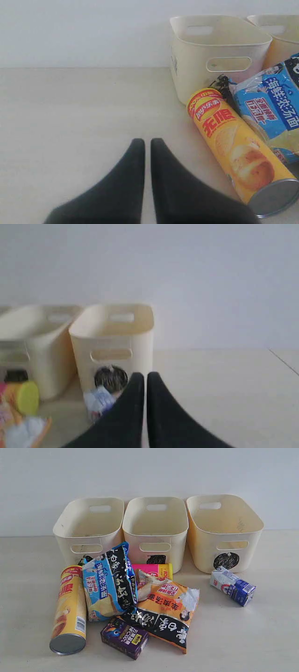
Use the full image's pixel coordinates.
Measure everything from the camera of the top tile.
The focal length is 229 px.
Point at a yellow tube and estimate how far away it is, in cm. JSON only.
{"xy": [239, 154], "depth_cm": 30.6}
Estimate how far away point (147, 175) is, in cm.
11.5
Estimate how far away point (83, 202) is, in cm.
6.1
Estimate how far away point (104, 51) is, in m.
0.674
